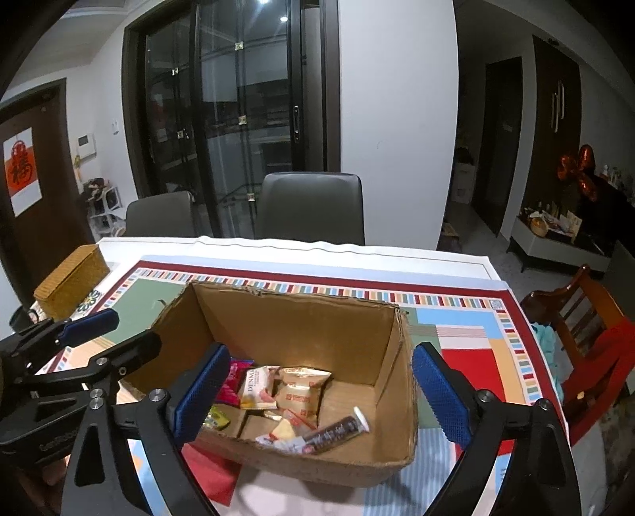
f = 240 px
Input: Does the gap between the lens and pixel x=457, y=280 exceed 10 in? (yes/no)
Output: Yes
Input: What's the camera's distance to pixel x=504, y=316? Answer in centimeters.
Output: The range from the camera to pixel x=504, y=316 is 37.8 cm.
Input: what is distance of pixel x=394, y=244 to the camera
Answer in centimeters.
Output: The distance from the camera to pixel x=394, y=244 is 138.1 cm.
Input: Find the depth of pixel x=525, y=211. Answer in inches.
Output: Pixel x=525, y=211 lies at roughly 62.4 in from the camera.
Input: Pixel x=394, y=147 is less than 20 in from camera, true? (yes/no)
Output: No
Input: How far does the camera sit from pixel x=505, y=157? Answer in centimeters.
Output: Seen from the camera, pixel x=505, y=157 lies at a depth of 190.0 cm.
